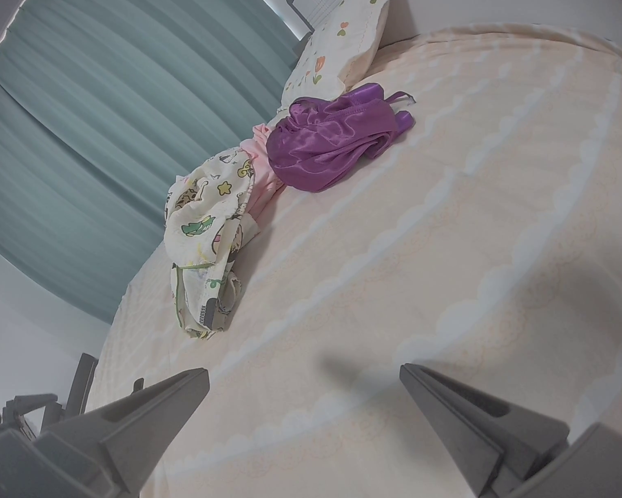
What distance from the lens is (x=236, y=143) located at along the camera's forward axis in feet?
4.329

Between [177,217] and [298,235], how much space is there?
6.34 inches

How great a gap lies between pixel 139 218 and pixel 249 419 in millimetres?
1827

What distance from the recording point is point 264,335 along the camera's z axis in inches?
6.68

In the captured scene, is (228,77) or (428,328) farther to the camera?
(228,77)

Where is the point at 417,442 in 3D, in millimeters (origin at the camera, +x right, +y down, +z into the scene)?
(51, 87, 69)

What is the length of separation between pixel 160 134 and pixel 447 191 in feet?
5.351

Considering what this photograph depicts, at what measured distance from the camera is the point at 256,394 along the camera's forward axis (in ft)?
0.446

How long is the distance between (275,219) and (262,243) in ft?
0.126

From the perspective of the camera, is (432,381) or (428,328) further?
(428,328)

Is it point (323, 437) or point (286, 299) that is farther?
point (286, 299)

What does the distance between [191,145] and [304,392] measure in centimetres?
158.0

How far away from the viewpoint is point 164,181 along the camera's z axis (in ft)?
4.236

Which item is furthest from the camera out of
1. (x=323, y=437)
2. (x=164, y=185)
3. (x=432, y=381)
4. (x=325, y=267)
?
(x=164, y=185)

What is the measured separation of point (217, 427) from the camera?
5.30 inches

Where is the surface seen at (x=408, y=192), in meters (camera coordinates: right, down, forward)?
(0.081, -0.047, 0.165)

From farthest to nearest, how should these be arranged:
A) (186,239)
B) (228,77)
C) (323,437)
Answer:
(228,77) > (186,239) > (323,437)

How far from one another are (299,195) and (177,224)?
0.537ft

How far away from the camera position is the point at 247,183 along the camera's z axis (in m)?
0.297

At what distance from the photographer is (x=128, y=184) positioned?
1197 mm

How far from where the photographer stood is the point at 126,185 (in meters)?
1.192

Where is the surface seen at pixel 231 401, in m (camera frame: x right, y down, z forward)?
(-0.066, 0.128, 0.145)

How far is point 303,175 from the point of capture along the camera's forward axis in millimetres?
237
